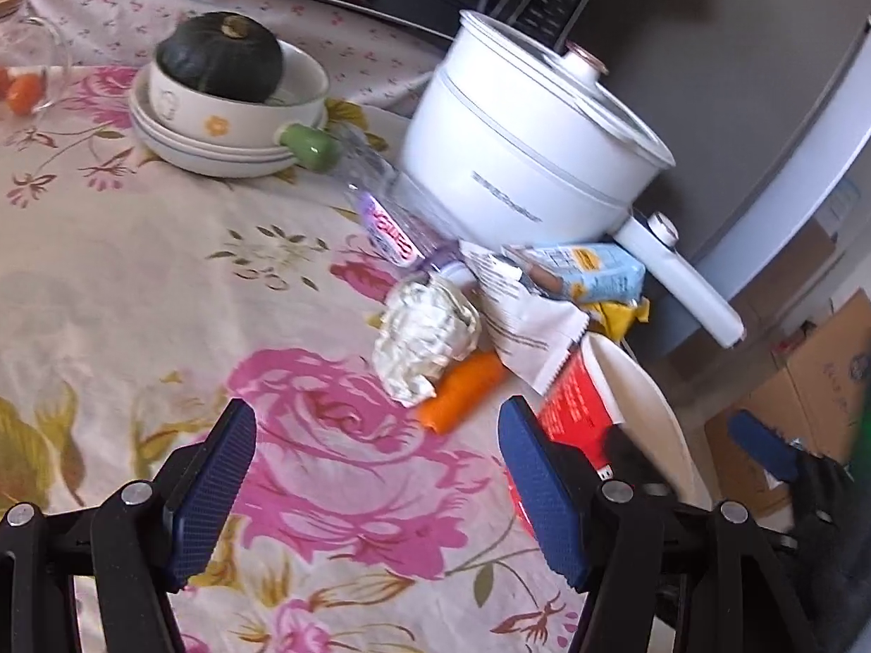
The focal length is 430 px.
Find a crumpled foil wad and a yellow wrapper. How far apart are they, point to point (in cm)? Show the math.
Crumpled foil wad: at (425, 339), depth ≈ 24.8 cm
Yellow wrapper: at (619, 318), depth ≈ 32.4 cm
Offset in the image plane ≈ 17.6 cm
Depth offset = 32.4 - 24.8 = 7.6 cm
Straight-line distance = √(offset in the image plane² + depth offset²) = √(17.6² + 7.6²) = 19.2 cm
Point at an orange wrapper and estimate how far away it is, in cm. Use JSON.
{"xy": [460, 395], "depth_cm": 26.2}
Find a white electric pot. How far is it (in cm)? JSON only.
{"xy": [527, 141], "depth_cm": 29.1}
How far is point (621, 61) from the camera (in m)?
0.523
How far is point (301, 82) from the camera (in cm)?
34.2
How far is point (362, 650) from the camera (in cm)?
15.5
